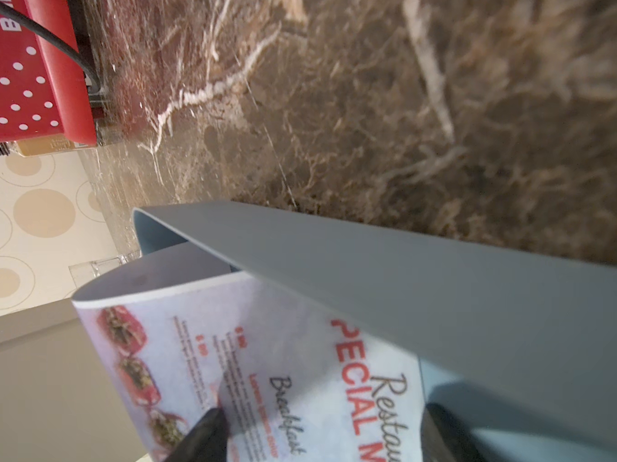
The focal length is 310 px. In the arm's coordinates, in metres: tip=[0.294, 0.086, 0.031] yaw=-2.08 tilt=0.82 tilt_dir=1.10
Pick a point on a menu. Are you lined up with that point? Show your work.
Menu: pixel (204, 338)
Where the gripper would land if it went straight down: (325, 423)
Gap right in the image ≈ -0.030 m
Gap up in the image ≈ 0.025 m
Image right, in the arm's axes = (cos(yaw), sin(yaw)) = (cos(-2.08), sin(-2.08)) = (-0.487, -0.873)
Image up, in the arm's axes = (-sin(yaw), cos(yaw)) = (0.873, -0.487)
Move = gap right × image right + gap up × image up = -0.030 × (-0.487, -0.873) + 0.025 × (0.873, -0.487) = (0.036, 0.014) m
New position = tip + move = (0.294, 0.086) + (0.036, 0.014) = (0.330, 0.100) m
Distance to move = √(0.036² + 0.014²) = 0.039 m
Lined up (within 0.02 m)? 0.039 ≥ 0.02, so no
